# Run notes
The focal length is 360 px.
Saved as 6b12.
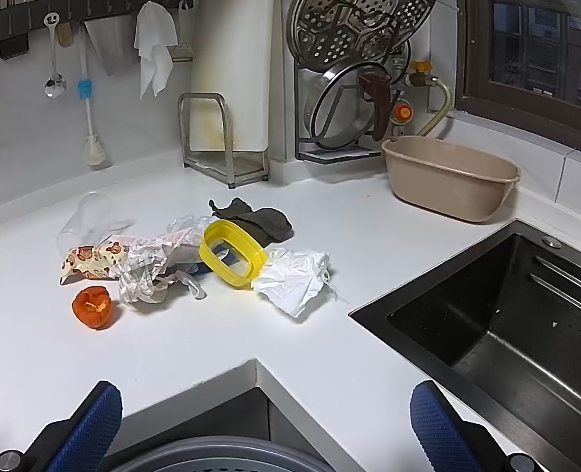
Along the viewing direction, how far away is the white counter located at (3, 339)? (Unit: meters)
0.27 meters or so.

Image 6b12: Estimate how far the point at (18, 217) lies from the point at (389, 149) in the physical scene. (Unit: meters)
It's about 0.71 meters.

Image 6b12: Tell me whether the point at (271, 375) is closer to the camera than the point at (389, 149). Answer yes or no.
Yes.

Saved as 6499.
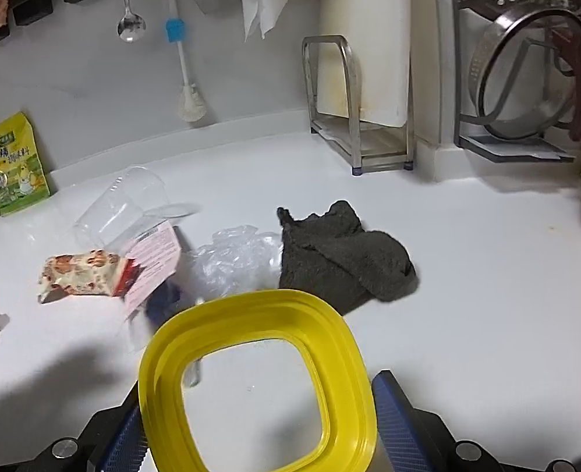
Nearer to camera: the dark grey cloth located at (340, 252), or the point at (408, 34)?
The dark grey cloth located at (340, 252) is closer.

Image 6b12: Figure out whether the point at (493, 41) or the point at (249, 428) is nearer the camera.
Should be the point at (249, 428).

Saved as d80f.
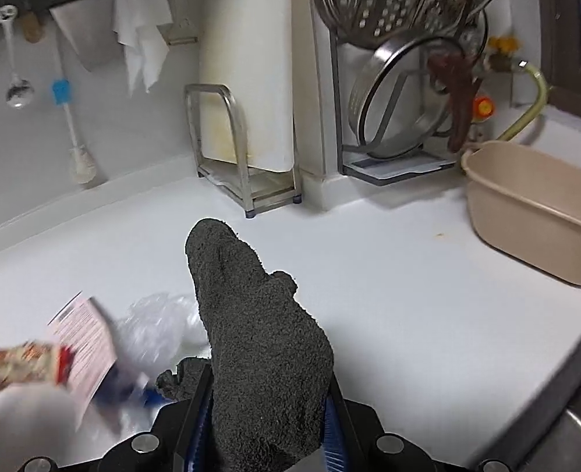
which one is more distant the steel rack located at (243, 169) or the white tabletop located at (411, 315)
Looks like the steel rack.

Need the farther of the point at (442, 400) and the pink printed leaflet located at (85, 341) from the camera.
The pink printed leaflet located at (85, 341) is the farther one.

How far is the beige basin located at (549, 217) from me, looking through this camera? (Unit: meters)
Estimated at 0.27 meters.

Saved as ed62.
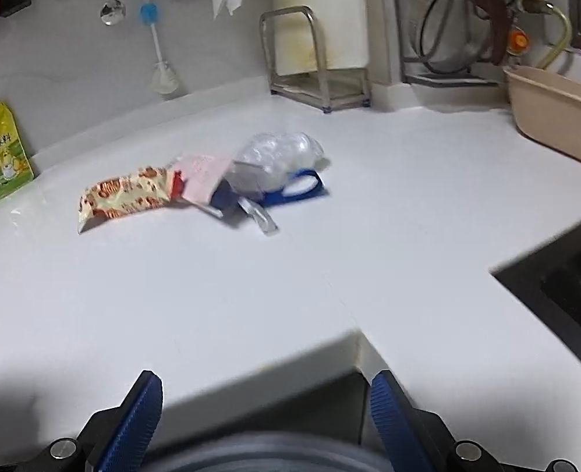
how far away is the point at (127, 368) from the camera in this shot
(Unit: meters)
About 0.17 meters.

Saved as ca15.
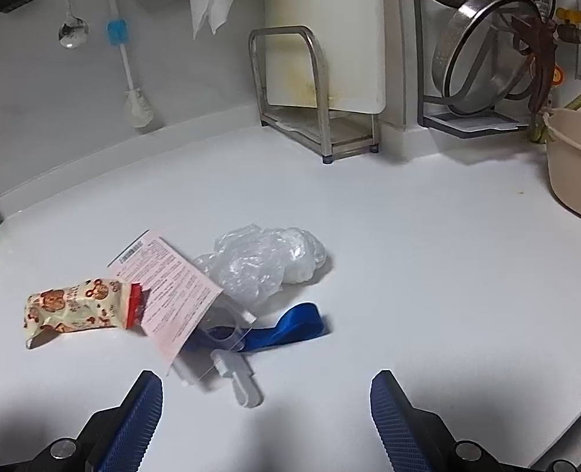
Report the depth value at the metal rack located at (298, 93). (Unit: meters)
Roughly 0.45 meters from the viewpoint.

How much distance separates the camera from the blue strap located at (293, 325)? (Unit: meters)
Maybe 0.20 meters.

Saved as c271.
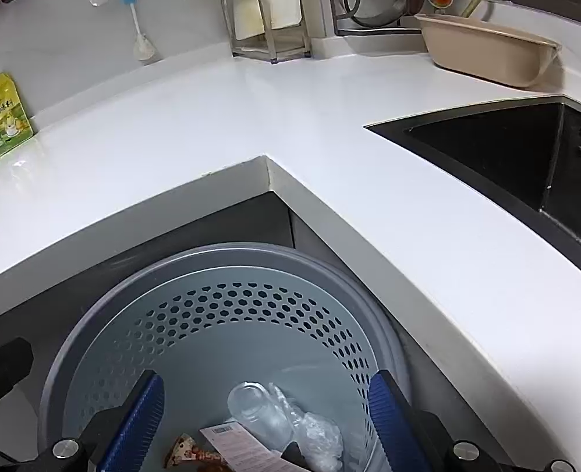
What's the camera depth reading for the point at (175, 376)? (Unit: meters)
Looks like 0.34 meters.

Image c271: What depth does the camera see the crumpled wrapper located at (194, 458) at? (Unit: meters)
The camera is 0.34 meters from the crumpled wrapper located at (194, 458).

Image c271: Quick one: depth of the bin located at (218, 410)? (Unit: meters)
The bin located at (218, 410) sits about 0.38 meters away.

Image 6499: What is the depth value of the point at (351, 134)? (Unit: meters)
Estimated at 0.40 meters.

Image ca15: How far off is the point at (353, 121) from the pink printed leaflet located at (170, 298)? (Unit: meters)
Approximately 0.33 meters.

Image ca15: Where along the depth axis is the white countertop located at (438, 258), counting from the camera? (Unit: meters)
0.27 meters from the camera.

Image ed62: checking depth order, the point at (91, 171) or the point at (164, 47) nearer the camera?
The point at (91, 171) is closer.

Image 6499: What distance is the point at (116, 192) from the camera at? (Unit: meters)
0.31 meters from the camera.

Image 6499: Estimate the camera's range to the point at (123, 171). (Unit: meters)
0.57 meters from the camera.

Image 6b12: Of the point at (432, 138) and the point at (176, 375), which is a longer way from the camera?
The point at (432, 138) is further away.

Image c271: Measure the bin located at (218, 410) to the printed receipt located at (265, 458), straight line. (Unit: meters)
approx 0.08 meters

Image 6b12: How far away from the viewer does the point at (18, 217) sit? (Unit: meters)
Maybe 0.57 meters.

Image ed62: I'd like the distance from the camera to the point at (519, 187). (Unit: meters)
Roughly 0.29 meters from the viewpoint.

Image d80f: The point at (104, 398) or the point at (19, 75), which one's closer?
It looks like the point at (104, 398) is nearer.

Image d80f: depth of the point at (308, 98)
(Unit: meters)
About 0.41 meters from the camera.

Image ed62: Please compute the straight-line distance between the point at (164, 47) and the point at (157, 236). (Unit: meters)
It comes to 0.46 meters.

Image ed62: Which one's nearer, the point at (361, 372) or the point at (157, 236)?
The point at (361, 372) is nearer.

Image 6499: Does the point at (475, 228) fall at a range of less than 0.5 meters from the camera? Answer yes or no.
Yes.

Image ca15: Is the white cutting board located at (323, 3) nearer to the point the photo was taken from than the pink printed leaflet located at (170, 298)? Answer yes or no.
No.

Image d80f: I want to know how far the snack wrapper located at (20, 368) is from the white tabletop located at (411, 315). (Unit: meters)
I get 0.33 meters.

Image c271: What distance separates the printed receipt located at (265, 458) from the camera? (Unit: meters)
Estimated at 0.34 meters.

